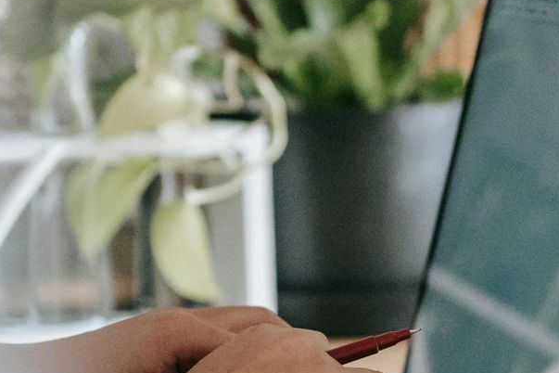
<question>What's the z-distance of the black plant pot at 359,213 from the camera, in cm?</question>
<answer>The camera is 178.4 cm from the black plant pot at 359,213.</answer>
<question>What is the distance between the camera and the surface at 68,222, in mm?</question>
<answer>Looks like 1696 mm.</answer>
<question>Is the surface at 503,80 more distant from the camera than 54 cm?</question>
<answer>yep</answer>
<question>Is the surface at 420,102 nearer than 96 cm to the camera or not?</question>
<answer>nope</answer>
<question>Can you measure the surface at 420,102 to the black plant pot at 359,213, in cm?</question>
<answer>7.3 cm</answer>
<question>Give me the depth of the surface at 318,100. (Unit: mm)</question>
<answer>Maybe 1786 mm.</answer>
